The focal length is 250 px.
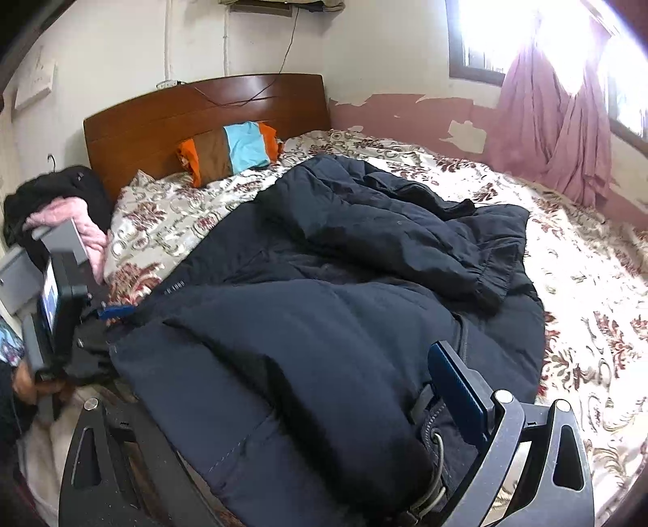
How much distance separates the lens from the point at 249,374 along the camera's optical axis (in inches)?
6.05

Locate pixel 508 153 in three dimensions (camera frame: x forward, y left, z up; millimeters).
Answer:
(866, -878, 575)

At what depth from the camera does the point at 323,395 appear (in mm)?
139

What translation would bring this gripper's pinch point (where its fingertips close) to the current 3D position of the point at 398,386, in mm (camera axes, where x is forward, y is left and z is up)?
(24, -48, -41)

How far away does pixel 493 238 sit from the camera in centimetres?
33.7

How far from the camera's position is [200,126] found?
969 mm

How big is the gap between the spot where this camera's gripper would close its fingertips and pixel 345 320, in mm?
54

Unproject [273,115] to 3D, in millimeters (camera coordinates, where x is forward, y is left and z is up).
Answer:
(1241, 316, 924)

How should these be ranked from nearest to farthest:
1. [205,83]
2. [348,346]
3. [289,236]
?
[348,346], [289,236], [205,83]

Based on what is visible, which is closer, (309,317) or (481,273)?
(309,317)

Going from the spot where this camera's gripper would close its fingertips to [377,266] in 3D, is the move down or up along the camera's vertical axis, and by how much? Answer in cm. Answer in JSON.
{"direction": "up", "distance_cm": 4.4}

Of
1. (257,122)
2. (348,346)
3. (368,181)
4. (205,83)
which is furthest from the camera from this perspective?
(257,122)

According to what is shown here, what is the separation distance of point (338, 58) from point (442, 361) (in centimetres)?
188.7

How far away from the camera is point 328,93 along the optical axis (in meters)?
1.470

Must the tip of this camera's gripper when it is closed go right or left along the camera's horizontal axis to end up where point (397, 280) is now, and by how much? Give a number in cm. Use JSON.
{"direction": "right", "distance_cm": 8.0}

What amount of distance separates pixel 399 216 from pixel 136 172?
3.721 ft

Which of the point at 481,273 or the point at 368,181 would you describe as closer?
the point at 481,273

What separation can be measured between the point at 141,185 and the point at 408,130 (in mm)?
1425

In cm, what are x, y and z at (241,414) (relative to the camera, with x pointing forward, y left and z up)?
(13.9, 5.7, -9.4)

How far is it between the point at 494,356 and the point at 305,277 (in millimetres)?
240

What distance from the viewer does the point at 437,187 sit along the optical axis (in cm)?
62.5

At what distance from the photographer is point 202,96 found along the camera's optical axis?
0.898 meters

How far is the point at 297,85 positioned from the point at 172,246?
1.417m

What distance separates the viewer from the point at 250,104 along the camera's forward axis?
3.646 feet

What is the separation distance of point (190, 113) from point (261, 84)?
1.521 ft

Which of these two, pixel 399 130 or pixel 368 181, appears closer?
pixel 368 181

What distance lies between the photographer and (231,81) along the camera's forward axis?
3.172 ft
